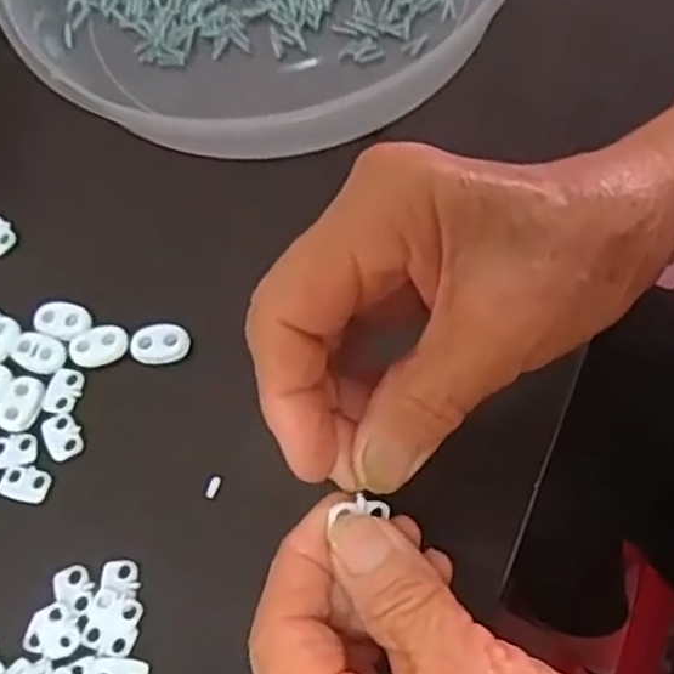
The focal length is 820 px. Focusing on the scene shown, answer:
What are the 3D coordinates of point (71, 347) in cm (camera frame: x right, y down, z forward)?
(-10.2, 0.8, 34.4)

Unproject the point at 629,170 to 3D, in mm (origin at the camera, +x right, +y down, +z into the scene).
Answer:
(78, -42, 215)

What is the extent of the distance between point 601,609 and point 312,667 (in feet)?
1.875

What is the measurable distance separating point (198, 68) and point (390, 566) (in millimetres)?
283

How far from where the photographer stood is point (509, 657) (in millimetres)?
184

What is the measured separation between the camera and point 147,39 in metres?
0.425

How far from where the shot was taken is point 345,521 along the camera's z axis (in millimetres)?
215

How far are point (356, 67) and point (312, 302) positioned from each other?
0.223 metres

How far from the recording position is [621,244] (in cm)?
20.4

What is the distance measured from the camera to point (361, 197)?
0.200m

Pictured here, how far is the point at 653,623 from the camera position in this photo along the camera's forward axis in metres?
0.575

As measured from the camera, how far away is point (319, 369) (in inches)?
8.29

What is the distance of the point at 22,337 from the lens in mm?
349

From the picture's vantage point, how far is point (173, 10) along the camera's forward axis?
1.406ft

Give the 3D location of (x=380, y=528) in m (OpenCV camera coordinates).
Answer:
(0.013, 0.052, 0.214)
